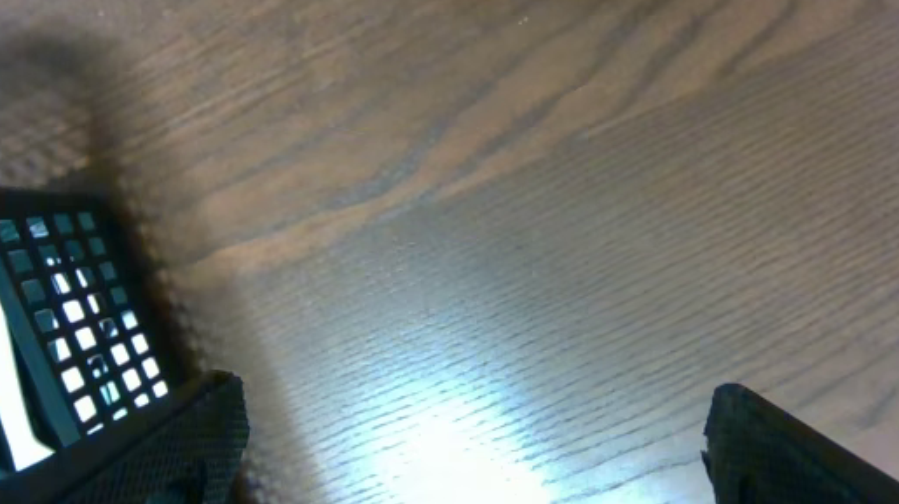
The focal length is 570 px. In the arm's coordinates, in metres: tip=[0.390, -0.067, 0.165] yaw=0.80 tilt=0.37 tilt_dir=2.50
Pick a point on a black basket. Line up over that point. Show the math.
Black basket: pixel (41, 241)
Where the gripper would land: (491, 266)
Error right in the image ≈ -0.178 m
Error up in the image ≈ 0.015 m
Image right, in the arm's axes = (cos(yaw), sin(yaw)) = (cos(0.80), sin(0.80)) = (0.697, 0.717)
Image up, in the arm's axes = (-sin(yaw), cos(yaw)) = (-0.717, 0.697)
Move = error right × image right + error up × image up = -0.178 × (0.697, 0.717) + 0.015 × (-0.717, 0.697) = (-0.135, -0.117) m
New position = tip + move = (0.390, -0.067) + (-0.135, -0.117) = (0.255, -0.184) m
Length of the move = √((-0.135)² + (-0.117)²) = 0.179 m
Lined up to begin with (within 0.02 m)? 0.179 ≥ 0.02, so no
